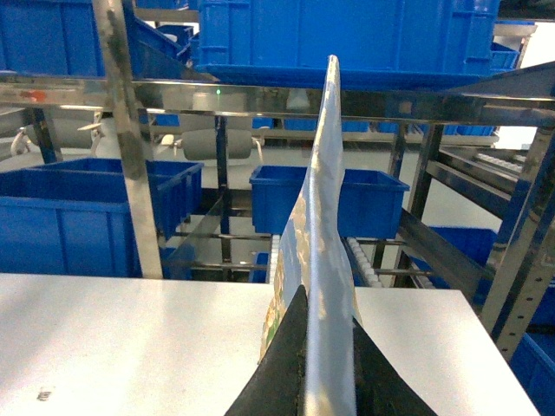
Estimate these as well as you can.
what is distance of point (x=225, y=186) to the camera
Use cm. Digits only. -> 133.1
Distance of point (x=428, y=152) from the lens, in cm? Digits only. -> 123.1
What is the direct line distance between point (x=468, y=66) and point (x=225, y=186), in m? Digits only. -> 0.992
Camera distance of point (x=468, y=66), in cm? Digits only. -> 46.5
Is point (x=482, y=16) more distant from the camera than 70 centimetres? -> no
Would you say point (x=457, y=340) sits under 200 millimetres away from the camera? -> no
